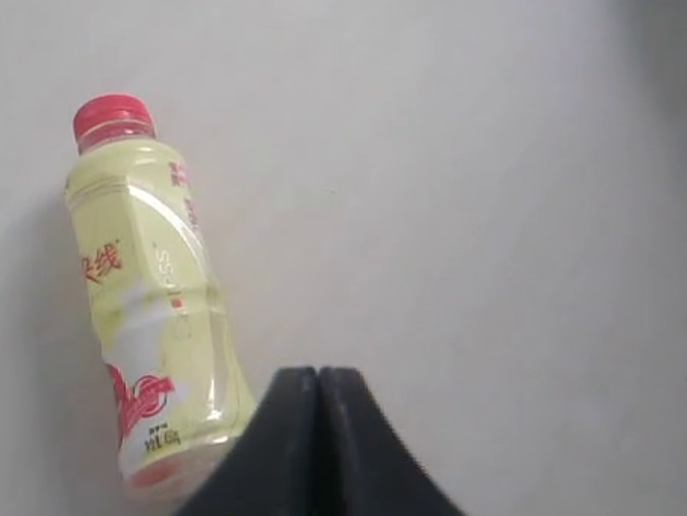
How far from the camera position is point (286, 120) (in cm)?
43.4

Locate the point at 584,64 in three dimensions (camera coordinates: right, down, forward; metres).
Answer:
(0.142, -0.114, 0.442)

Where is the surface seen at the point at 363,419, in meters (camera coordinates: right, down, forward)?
(0.003, 0.021, 0.098)

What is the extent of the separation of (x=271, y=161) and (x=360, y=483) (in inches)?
13.84

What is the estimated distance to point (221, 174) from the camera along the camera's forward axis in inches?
16.57

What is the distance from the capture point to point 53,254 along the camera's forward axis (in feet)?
1.325

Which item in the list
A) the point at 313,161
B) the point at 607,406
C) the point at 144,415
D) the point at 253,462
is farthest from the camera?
the point at 313,161

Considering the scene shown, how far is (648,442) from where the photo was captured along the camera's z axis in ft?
1.180

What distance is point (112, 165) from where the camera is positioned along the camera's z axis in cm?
35.2

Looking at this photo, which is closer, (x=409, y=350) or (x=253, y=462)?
(x=253, y=462)

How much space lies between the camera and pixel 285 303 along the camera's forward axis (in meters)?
0.391

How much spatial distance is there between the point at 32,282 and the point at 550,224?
28.0cm

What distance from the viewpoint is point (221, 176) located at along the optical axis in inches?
16.56

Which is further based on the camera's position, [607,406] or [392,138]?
[392,138]

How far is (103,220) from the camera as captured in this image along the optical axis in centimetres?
34.6

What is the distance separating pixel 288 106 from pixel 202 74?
5.9cm

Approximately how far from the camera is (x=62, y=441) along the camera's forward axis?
0.366 m

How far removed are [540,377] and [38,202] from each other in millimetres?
287

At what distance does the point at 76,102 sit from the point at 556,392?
1.038ft

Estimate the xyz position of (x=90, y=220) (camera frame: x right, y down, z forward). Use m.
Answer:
(-0.120, -0.018, 0.350)

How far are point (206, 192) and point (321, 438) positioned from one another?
1.086ft

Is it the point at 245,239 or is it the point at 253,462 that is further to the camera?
the point at 245,239

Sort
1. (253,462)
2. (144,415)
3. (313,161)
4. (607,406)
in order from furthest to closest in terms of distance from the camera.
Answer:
(313,161) → (607,406) → (144,415) → (253,462)
